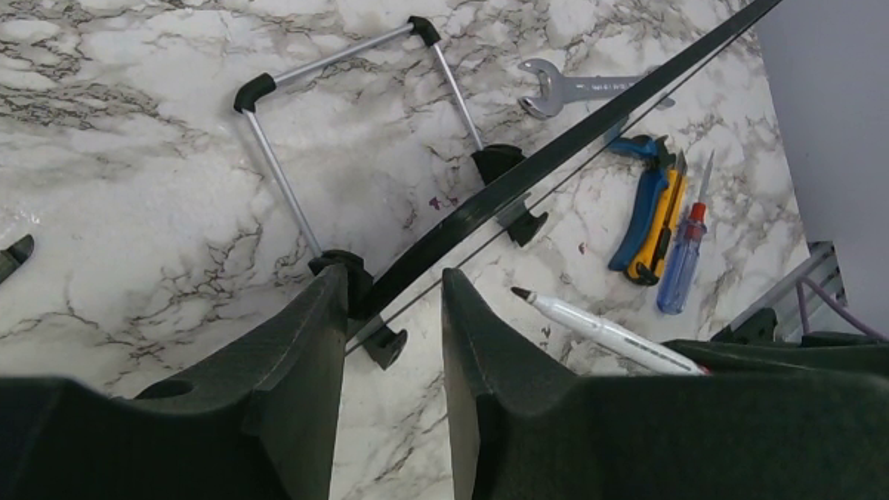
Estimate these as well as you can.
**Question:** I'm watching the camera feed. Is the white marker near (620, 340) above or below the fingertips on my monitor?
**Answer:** below

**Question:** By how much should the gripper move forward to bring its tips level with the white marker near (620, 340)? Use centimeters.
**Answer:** roughly 1.4 cm

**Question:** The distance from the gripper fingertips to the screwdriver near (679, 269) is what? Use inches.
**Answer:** roughly 17.6 in

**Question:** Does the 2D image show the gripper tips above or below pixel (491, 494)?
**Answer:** above

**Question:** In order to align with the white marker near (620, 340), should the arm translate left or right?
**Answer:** right

